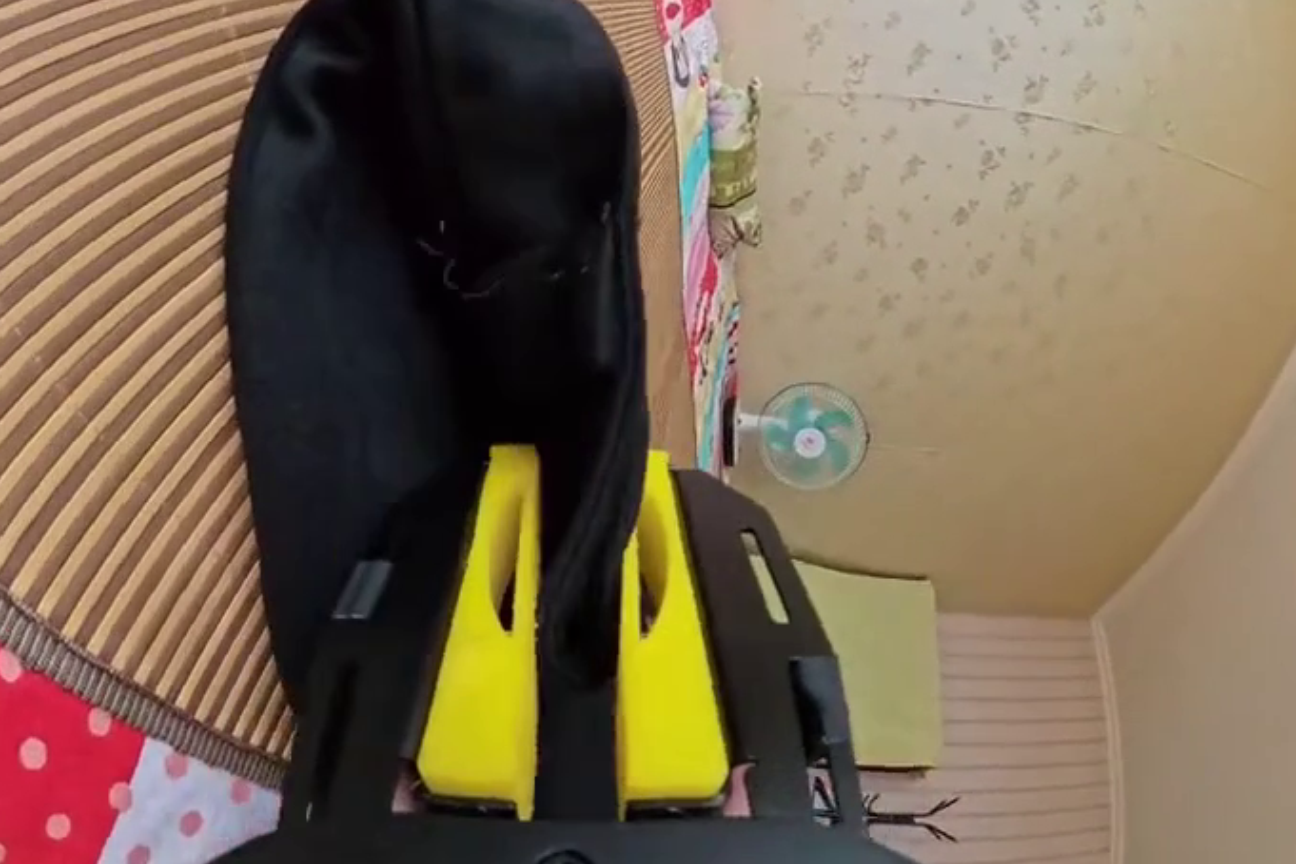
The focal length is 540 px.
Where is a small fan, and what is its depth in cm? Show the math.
Location: (809, 438)
Edge pixels: (812, 383), (812, 490)
Span in the image = 490 - 383 = 107 px
True span ≈ 39.8 cm
Depth = focal length · true span / span in the image = 540 · 39.8 / 107 = 200.9 cm
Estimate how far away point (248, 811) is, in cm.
18.7
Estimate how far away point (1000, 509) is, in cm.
225.4
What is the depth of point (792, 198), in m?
1.58
